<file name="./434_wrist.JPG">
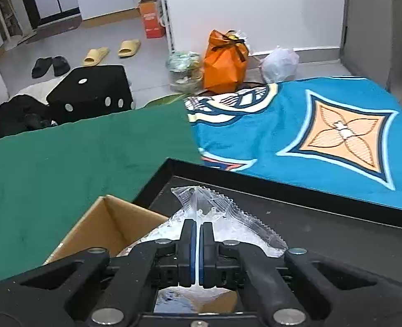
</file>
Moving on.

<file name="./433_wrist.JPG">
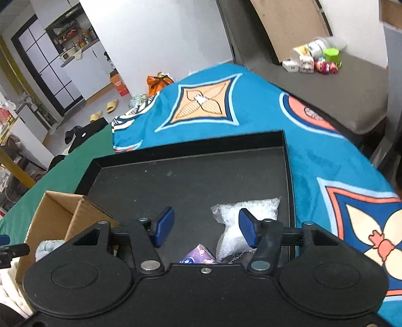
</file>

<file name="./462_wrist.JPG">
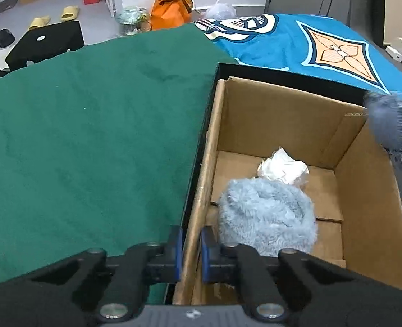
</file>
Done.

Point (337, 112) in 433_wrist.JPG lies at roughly 0.3 m from the camera.
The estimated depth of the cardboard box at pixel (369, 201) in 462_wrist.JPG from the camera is 0.2 m.
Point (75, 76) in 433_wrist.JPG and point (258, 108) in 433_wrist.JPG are 2.6 m apart.
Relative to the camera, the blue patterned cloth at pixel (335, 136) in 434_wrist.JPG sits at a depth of 0.5 m.
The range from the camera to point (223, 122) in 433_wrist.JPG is 0.4 m.
